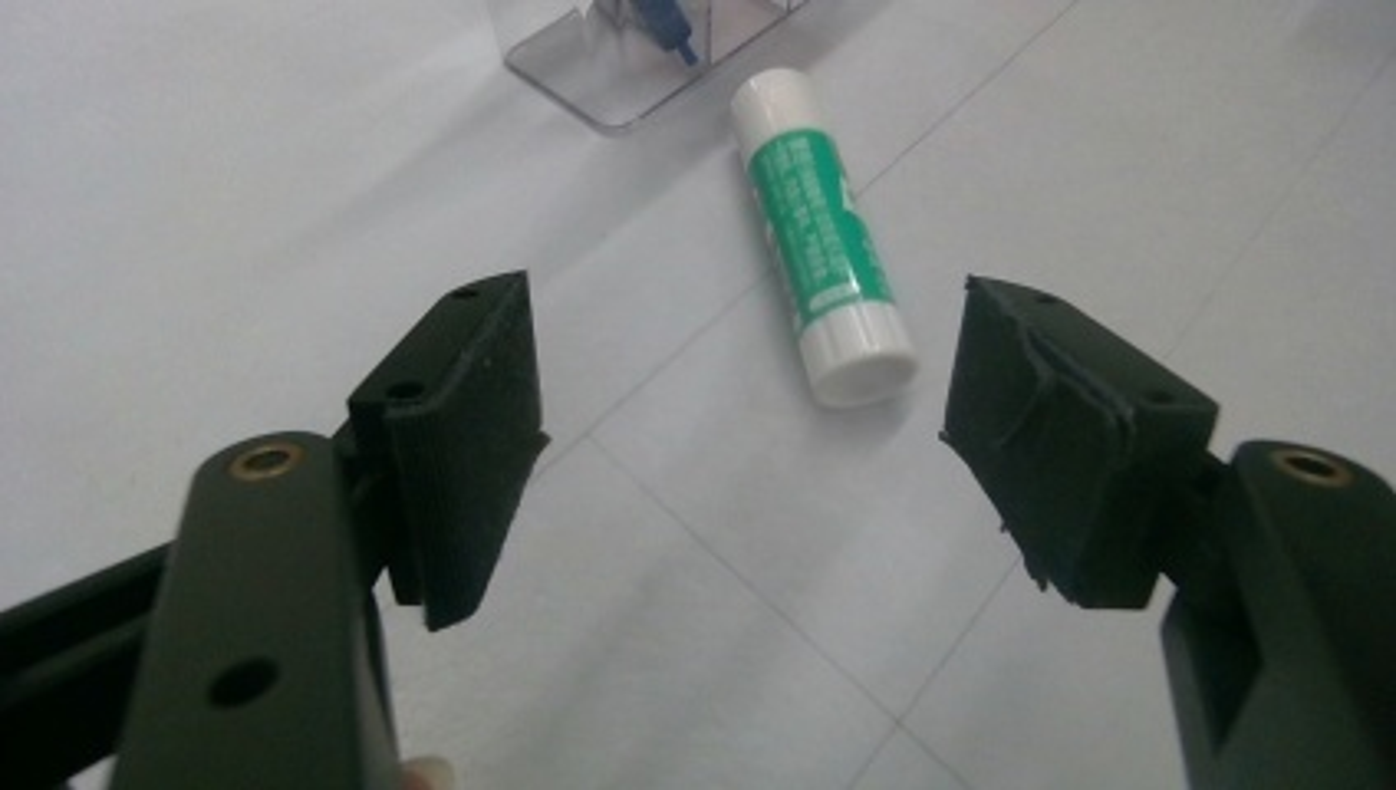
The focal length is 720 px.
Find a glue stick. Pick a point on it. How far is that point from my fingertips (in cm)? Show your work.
Where the fingertips would meet: at (729, 364), depth ≈ 10.8 cm
Glue stick: at (851, 330), depth ≈ 15.8 cm
Ahead = object depth - fingertip depth = 15.8 - 10.8 = 5.0 cm
Right of the fingertips ≈ 2.9 cm
Down from the fingertips ≈ -1.0 cm
Total distance = sqrt(ahead^2 + right^2 + down^2) = sqrt(5.0^2 + 2.9^2 + (-1.0)^2) = 5.9 cm
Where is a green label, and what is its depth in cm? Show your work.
Position in the image: (818, 232)
Edge pixels: (772, 239), (853, 212)
Span in the image = sqrt((853 - 772)^2 + (239 - 212)^2) = 85 px
Actual span ≈ 2.1 cm
Depth = focal length * actual span / span in the image = 720 * 2.1 / 85 = 17.8 cm
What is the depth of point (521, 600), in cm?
15.4
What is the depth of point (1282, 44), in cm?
24.1
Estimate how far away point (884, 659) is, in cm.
14.8
